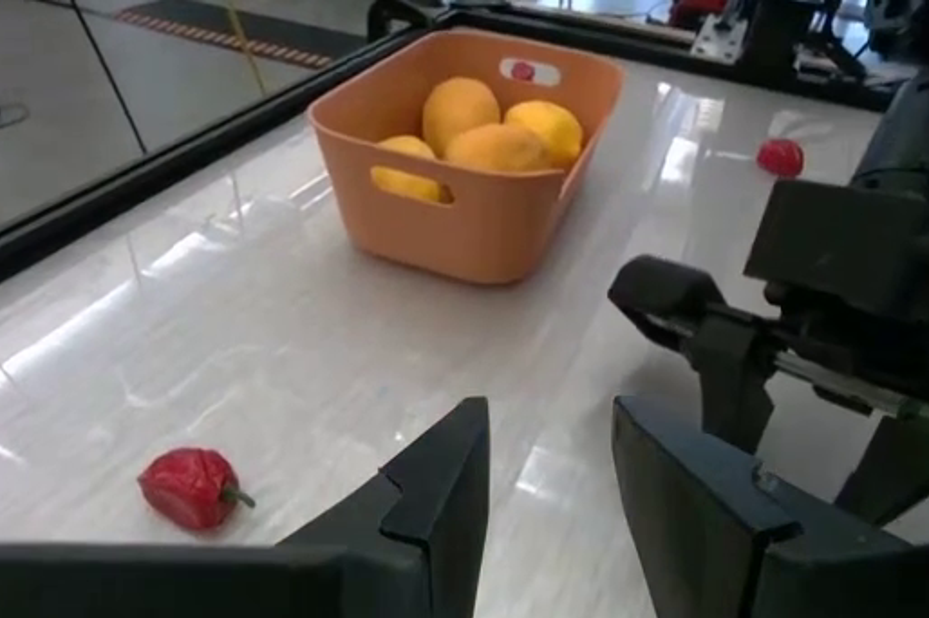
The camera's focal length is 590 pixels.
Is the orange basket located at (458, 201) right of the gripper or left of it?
left
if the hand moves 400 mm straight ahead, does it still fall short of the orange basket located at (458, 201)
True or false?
false
